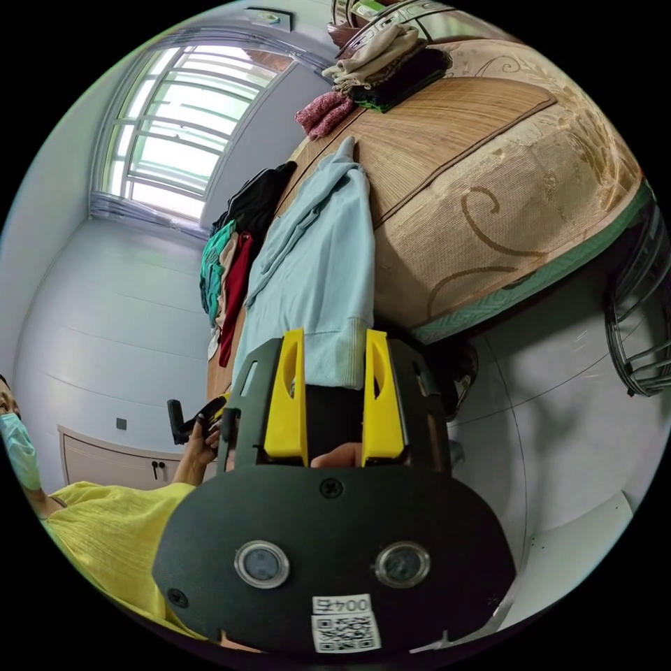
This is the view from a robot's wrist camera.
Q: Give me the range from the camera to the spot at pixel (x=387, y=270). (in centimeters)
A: 33.0 cm
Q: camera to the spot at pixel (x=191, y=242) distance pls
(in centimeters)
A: 285.8 cm
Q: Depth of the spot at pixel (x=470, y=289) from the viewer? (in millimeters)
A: 312 mm
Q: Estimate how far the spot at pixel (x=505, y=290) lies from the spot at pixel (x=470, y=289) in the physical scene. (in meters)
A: 0.088 m
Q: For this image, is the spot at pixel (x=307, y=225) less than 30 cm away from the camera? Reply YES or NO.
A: NO
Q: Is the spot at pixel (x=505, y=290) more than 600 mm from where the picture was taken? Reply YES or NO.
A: NO
